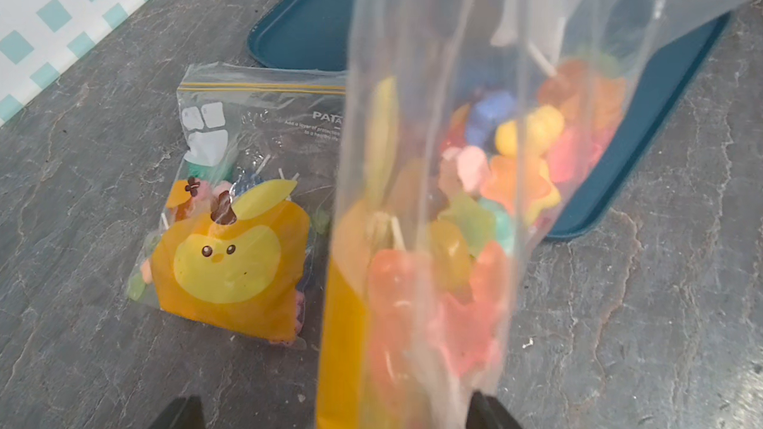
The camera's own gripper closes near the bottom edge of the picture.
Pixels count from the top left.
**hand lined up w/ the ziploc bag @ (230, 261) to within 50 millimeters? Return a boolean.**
false

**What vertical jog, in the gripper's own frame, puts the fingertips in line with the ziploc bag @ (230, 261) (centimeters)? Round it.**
Move 10 centimeters down.

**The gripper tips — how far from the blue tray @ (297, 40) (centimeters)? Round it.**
About 42 centimeters from the blue tray @ (297, 40).

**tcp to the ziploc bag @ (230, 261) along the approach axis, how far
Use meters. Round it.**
Around 0.19 meters forward.

